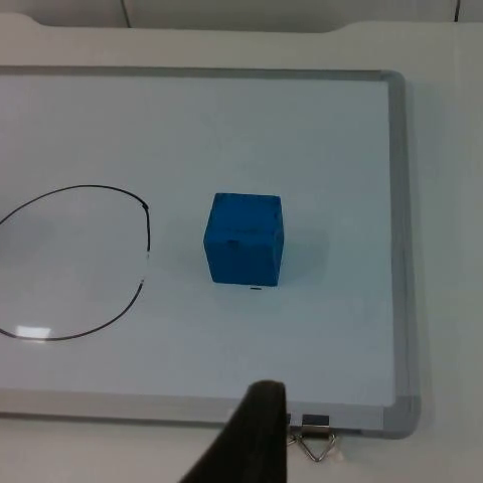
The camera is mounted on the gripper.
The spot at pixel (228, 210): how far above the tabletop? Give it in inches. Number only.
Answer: 2.3
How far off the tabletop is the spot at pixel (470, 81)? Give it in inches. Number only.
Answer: 0.0
